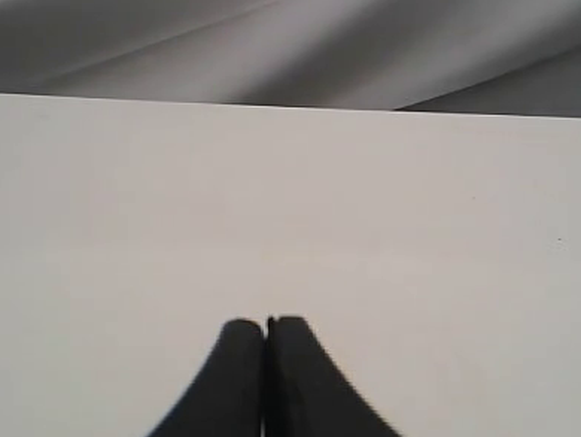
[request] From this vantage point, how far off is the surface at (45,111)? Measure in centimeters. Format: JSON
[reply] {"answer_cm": 73.7}
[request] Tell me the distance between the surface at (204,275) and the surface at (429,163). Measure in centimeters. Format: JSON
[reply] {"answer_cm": 23.1}
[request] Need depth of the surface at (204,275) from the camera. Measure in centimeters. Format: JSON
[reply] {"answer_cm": 48.0}
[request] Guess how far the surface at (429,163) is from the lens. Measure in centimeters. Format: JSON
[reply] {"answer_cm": 61.1}
